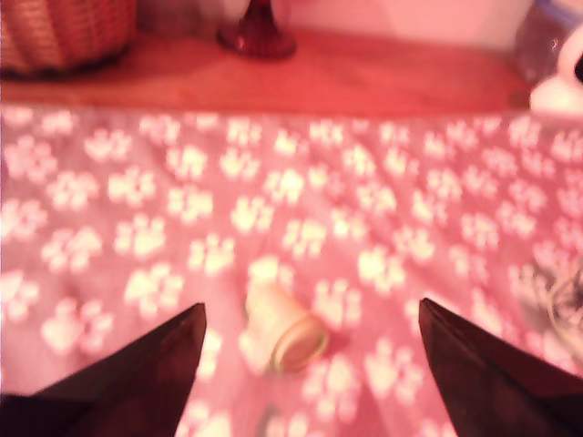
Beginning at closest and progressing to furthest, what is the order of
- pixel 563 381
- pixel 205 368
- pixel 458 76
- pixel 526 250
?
1. pixel 563 381
2. pixel 205 368
3. pixel 526 250
4. pixel 458 76

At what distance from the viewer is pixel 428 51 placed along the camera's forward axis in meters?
0.545

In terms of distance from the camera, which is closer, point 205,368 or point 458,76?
point 205,368

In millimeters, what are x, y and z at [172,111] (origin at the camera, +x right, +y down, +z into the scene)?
(-106, -96, 358)

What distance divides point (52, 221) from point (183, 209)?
0.262ft

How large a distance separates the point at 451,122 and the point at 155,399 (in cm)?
40.7

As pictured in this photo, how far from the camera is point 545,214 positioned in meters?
0.350

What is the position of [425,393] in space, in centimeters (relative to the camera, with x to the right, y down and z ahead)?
(7.2, 9.4, 22.6)

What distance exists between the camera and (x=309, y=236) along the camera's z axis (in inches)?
11.36

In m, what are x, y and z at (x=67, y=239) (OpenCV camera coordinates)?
(-0.139, 0.011, 0.254)

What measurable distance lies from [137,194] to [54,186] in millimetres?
53

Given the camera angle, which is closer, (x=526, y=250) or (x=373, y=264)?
(x=373, y=264)

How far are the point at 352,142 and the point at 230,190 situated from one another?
0.129 m

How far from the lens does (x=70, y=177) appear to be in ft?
0.942

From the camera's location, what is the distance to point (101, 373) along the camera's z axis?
86 millimetres

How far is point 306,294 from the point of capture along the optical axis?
256 millimetres

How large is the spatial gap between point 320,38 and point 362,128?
0.191 meters

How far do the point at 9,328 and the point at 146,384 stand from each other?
0.547ft

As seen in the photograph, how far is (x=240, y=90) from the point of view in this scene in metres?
0.402

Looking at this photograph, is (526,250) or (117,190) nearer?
(117,190)

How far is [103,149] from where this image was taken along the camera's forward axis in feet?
1.021

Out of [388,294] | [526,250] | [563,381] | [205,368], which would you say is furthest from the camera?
[526,250]

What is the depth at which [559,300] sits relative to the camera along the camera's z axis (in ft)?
0.890
